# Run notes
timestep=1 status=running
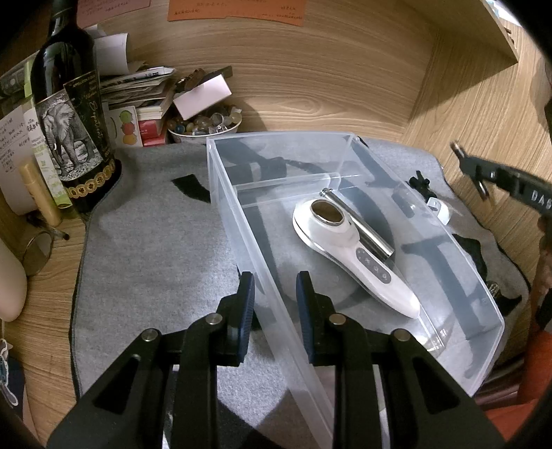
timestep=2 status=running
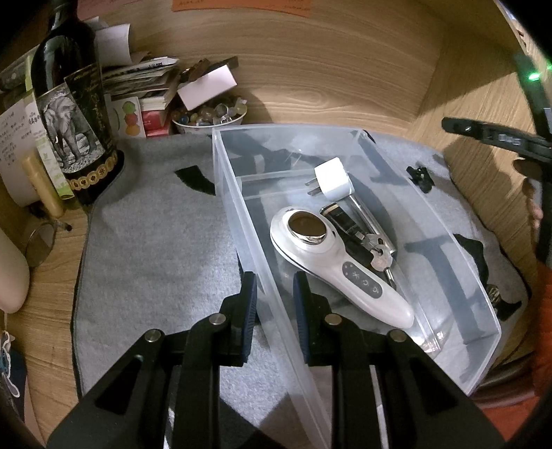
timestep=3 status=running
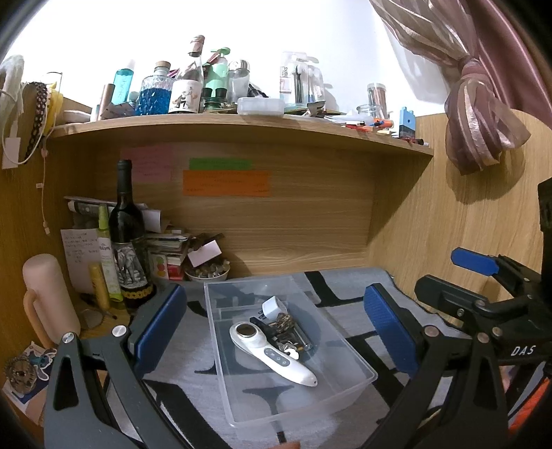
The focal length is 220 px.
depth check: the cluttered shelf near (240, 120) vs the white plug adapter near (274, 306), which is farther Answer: the white plug adapter
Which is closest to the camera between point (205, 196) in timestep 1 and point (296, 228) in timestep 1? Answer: point (296, 228) in timestep 1
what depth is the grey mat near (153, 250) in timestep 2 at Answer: 6.5 in
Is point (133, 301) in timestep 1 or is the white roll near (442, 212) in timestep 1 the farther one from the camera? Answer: the white roll near (442, 212) in timestep 1
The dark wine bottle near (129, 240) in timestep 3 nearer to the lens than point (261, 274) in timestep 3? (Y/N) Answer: Y
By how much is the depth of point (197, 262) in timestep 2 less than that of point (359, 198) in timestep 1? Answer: 2.5 in
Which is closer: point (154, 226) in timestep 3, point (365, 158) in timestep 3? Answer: point (154, 226) in timestep 3
